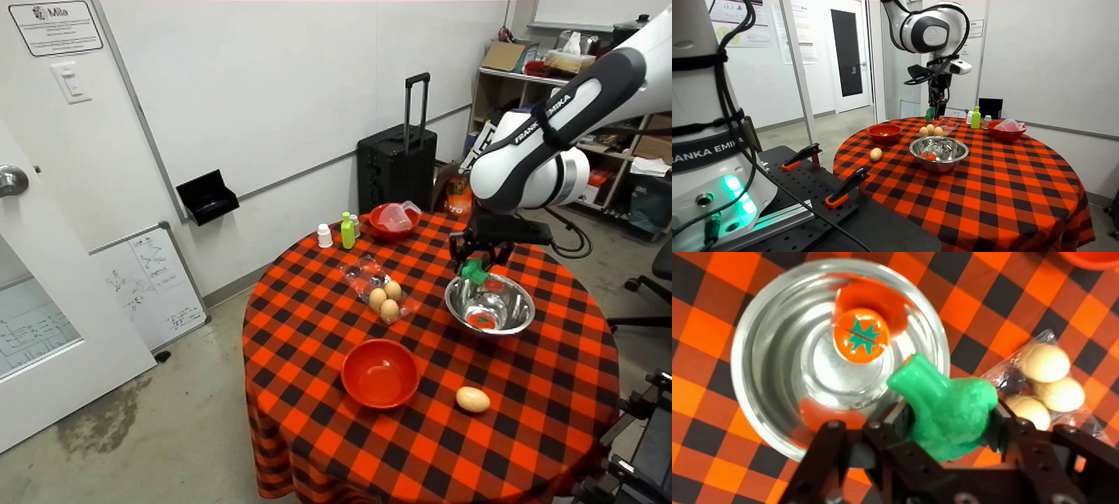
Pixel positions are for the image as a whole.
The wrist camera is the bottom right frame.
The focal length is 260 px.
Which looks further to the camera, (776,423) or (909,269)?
(909,269)

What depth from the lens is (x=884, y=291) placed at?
22.8 cm

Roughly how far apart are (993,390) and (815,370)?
0.678 ft

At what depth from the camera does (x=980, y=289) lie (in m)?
0.31

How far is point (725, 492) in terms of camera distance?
0.34m

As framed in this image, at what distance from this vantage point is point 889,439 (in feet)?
0.37

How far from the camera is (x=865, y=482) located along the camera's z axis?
116mm

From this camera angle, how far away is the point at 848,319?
237 millimetres

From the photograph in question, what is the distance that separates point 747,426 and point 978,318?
12.49 inches

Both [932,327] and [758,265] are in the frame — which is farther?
[758,265]

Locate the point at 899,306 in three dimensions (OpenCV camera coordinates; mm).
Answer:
(3, -67, 239)

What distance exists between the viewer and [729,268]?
0.878ft

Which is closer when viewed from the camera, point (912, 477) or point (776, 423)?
point (912, 477)

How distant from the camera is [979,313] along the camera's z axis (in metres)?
0.32

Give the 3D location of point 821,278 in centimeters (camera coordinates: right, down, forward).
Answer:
(-6.3, -8.4, 21.6)

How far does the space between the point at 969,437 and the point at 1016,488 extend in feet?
0.16
